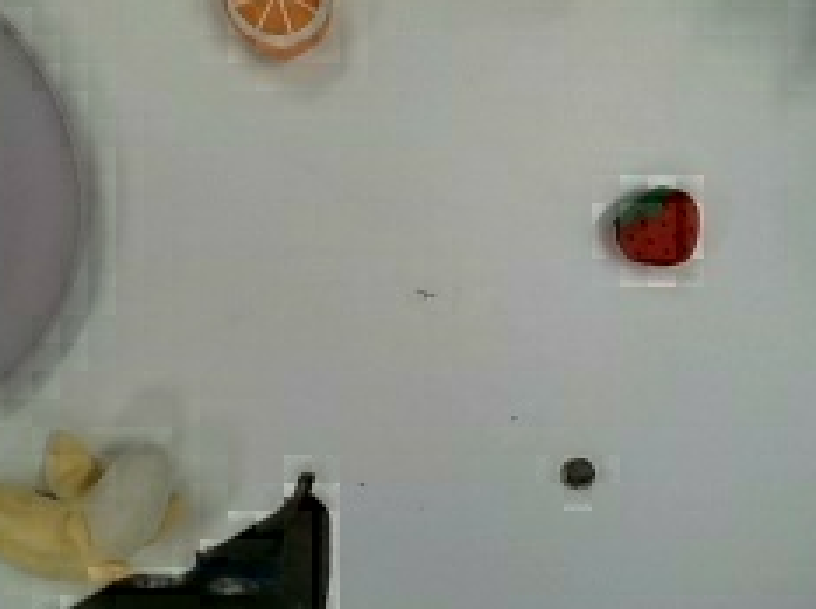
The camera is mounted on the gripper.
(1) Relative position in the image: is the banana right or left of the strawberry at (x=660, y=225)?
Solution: Left.
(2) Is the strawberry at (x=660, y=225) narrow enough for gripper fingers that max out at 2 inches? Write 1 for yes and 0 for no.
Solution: 1
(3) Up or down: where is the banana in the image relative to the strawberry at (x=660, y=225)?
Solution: Down.
